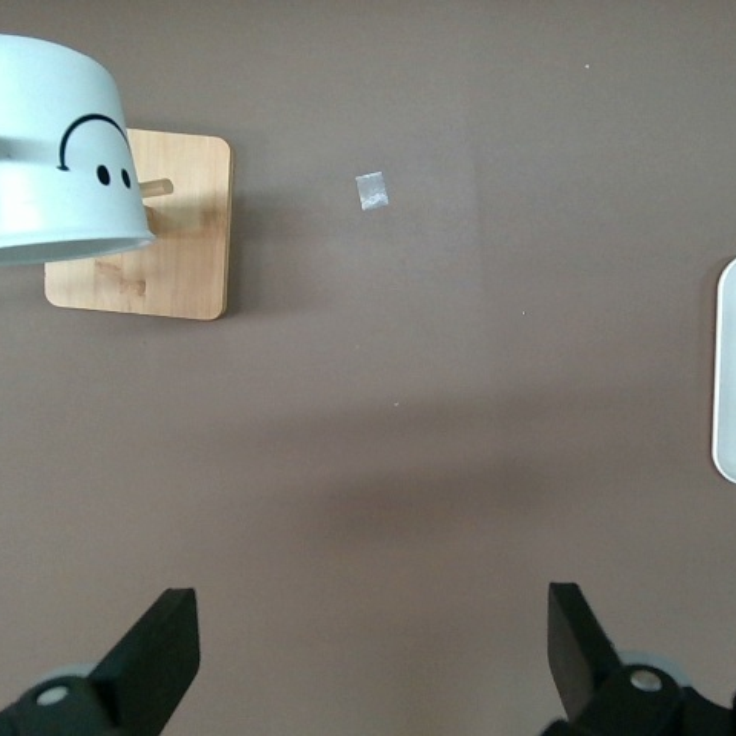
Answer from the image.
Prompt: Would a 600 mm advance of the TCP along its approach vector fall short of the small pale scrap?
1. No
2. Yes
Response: 1.

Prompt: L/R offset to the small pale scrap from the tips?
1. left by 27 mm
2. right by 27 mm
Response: 1.

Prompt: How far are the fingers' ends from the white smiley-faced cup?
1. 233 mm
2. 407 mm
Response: 1.

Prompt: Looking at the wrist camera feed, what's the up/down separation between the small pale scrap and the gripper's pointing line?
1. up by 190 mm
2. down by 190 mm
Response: 1.

